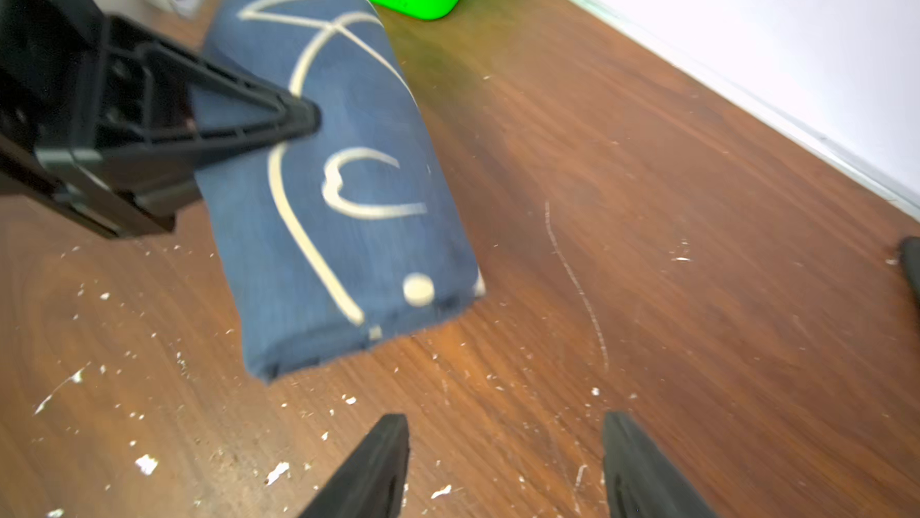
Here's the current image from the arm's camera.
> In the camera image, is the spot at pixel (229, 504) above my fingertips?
No
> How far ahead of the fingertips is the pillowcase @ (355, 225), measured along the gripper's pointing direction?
About 0.080 m
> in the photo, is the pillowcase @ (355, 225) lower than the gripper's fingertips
No
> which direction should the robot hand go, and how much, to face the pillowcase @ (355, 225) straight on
Left 0.063 m, up 0.021 m
